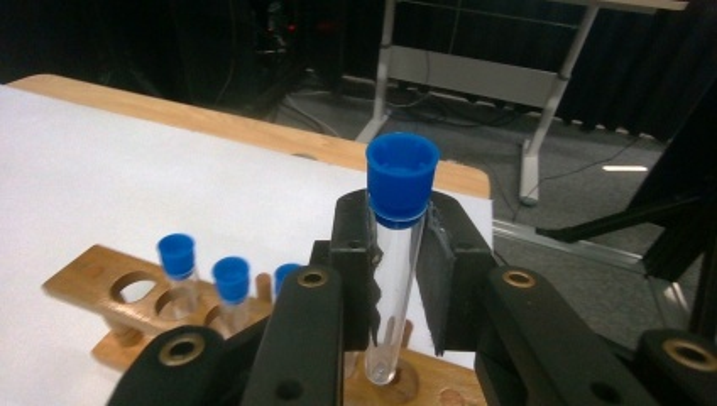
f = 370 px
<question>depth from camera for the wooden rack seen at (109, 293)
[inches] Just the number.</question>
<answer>7.8</answer>
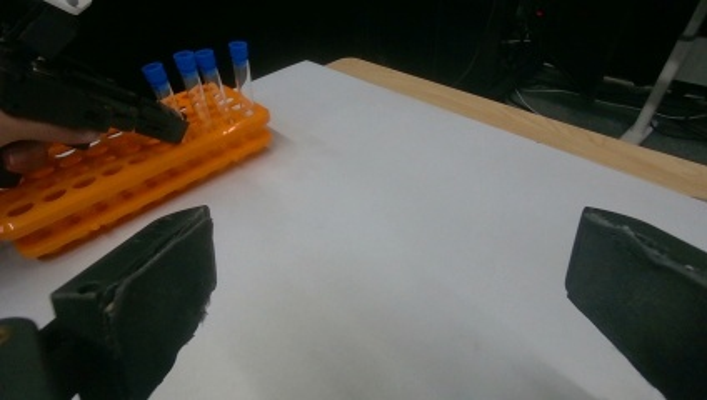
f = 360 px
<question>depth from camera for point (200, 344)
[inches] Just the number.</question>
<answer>9.3</answer>
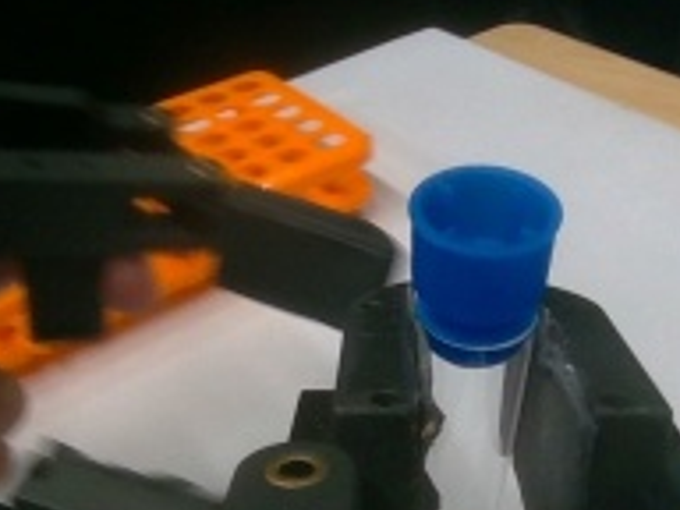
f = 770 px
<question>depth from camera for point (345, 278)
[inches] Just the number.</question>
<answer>6.6</answer>
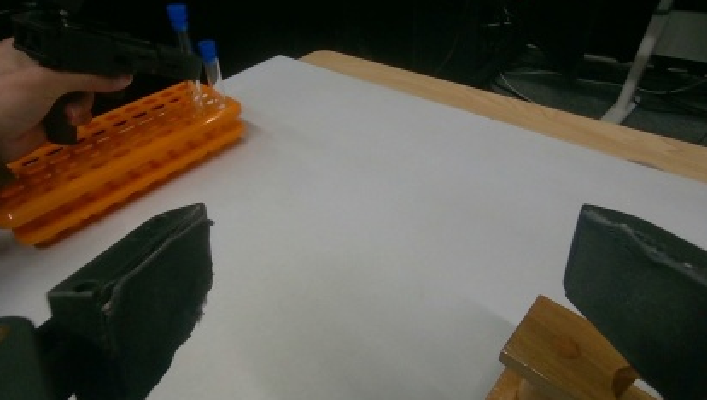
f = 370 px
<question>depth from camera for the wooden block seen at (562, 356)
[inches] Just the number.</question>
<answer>5.6</answer>
